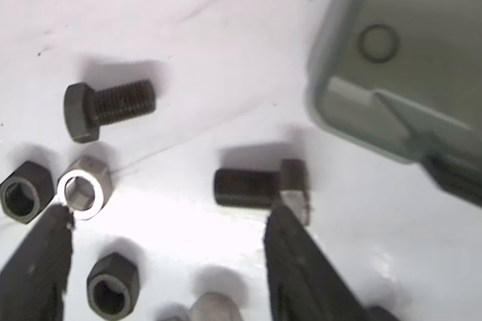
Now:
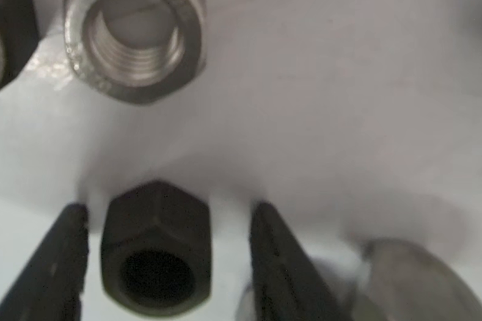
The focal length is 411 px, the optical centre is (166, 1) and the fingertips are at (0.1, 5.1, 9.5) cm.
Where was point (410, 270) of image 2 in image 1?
[211, 303]
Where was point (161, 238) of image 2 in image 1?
[105, 277]
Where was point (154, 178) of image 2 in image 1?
[106, 254]
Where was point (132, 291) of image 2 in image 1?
[100, 306]
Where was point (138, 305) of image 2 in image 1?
[97, 312]
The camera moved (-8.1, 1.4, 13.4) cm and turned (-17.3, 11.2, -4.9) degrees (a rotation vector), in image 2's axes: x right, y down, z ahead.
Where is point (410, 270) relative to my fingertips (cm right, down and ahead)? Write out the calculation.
Same point in image 1: (211, 303)
Lens distortion: small
Without the rotation = (211, 303) rotated by (17.3, -11.2, 4.9) degrees = (112, 142)
Shift in x = 112 - 410 = -298 px
Pixels from centre = 112 - 166 = -54 px
Depth = (focal length · move right - pixels from centre · move ahead) / shift = (411 · (-8.1) - (-54) · 13.4) / (-298) = (-3329.1 - (-723.6)) / (-298) = -2605.5 / (-298) = 8.7 cm
Right of the camera ≈ 5.2 cm
Down from the camera ≈ 5.4 cm
From the fingertips = (right, down, depth) - fingertips = (5.2, 5.4, 8.7) - (0.1, 5.1, 9.5) = (5.1, 0.3, -0.8) cm
If I closed now, would that point be between the fingertips? no
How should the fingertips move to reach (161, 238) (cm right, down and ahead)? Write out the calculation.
Same point in image 1: (105, 277)
Lens distortion: small
Without the rotation = (105, 277) rotated by (17.3, -11.2, 4.9) degrees = (17, 124)
Shift in x = 17 - 161 = -144 px
Pixels from centre = 17 - 166 = -149 px
Depth = (focal length · move right - pixels from centre · move ahead) / shift = (411 · (-8.1) - (-149) · 13.4) / (-144) = (-3329.1 - (-1996.6)) / (-144) = -1332.5 / (-144) = 9.3 cm
Right of the camera ≈ -0.1 cm
Down from the camera ≈ 5.0 cm
From the fingertips = (right, down, depth) - fingertips = (-0.1, 5.0, 9.3) - (0.1, 5.1, 9.5) = (-0.2, -0.1, -0.2) cm
If I closed now, would that point be between the fingertips? yes
